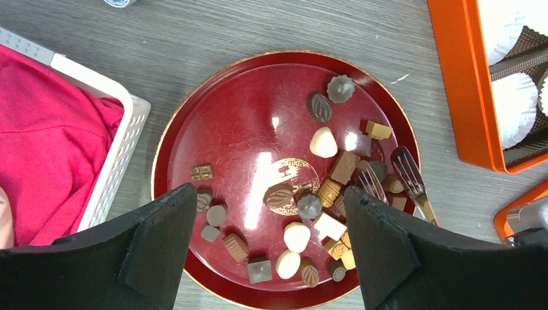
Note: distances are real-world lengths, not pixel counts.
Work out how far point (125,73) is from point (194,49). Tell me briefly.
Just about 76mm.
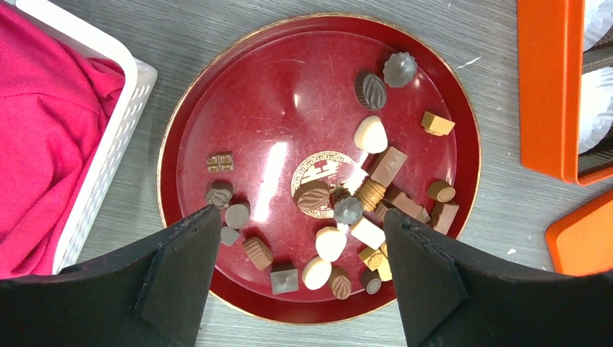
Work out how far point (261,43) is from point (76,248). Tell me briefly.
Just about 236mm.
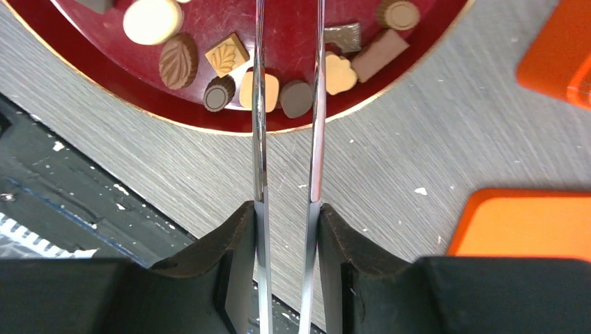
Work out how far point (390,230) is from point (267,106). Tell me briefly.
Just about 171mm.
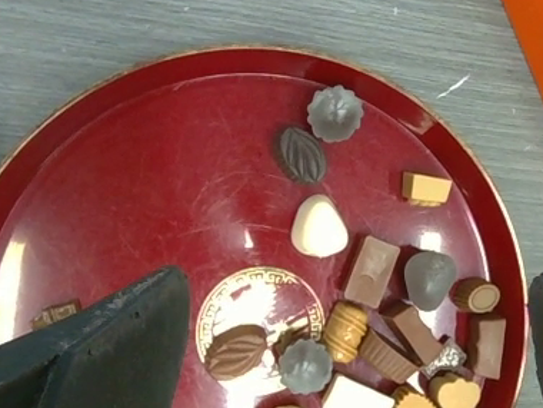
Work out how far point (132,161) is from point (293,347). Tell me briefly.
Just about 128mm.
